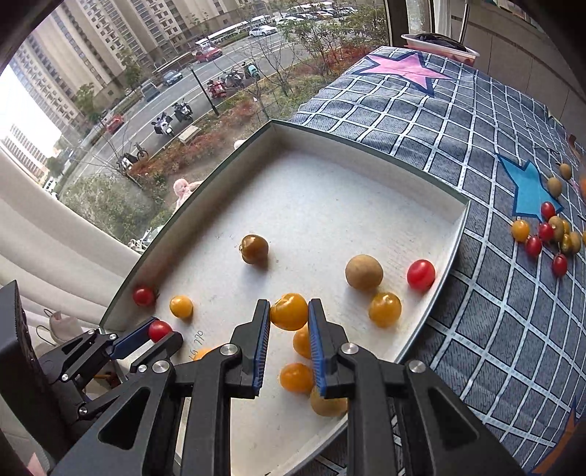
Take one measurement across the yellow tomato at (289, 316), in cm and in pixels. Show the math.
Physical span ≈ 2.0 cm
Endpoints: (289, 293), (289, 330)
Span in pixels = 330 - 293 = 37 px
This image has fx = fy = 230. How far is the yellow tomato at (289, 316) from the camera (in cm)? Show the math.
Depth = focal length × physical span / span in pixels = 230 × 2.0 / 37 = 12.4 cm
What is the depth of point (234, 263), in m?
0.19
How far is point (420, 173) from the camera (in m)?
0.15
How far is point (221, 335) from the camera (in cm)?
16.2
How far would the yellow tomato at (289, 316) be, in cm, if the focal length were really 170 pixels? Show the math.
Depth = focal length × physical span / span in pixels = 170 × 2.0 / 37 = 9.2 cm
